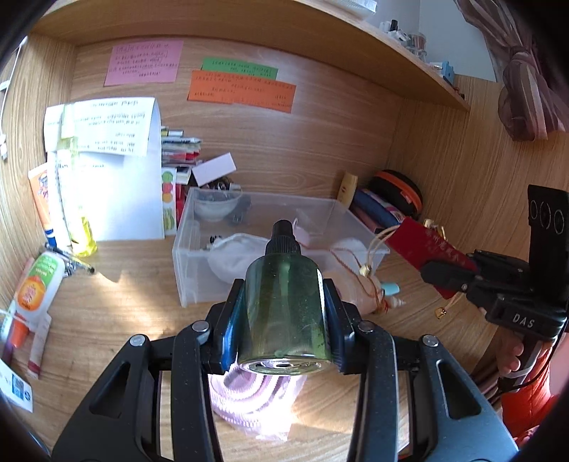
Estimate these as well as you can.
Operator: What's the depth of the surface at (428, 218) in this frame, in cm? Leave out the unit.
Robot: 44.8
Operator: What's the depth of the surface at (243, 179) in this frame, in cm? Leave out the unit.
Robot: 44.9
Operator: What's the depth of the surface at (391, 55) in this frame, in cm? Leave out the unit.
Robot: 23.2
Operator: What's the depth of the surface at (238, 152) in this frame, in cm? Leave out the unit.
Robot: 41.7
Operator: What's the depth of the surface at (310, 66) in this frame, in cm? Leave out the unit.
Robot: 36.3
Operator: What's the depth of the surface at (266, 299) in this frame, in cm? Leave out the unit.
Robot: 8.8
